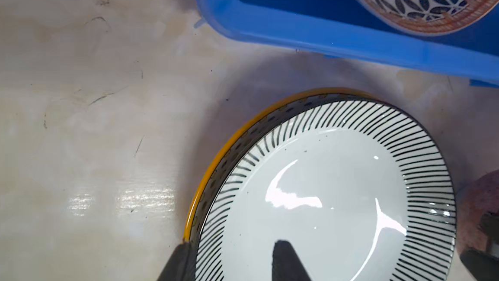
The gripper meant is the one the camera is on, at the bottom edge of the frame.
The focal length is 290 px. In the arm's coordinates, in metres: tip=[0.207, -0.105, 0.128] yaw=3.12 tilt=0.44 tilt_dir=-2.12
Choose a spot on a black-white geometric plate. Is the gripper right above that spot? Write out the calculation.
Black-white geometric plate: pixel (334, 179)
Going straight down, the gripper lands at: (186, 156)
Offset right in the image ≈ 0.124 m
Offset up in the image ≈ -0.025 m
Image right, in the arm's axes = (cos(yaw), sin(yaw)) = (cos(3.12), sin(3.12)) = (-1.000, 0.022)
Image up, in the arm's axes = (-sin(yaw), cos(yaw)) = (-0.022, -1.000)
Move = offset right * image right + offset up * image up = 0.124 * (-1.000, 0.022) + (-0.025) * (-0.022, -1.000) = (-0.123, 0.028) m
Goal = tip + move = (0.207, -0.105) + (-0.123, 0.028) = (0.084, -0.077) m
Length of the move = sqrt((-0.123)^2 + 0.028^2) = 0.126 m
Lined up (within 0.02 m)? 0.126 >= 0.02, so no
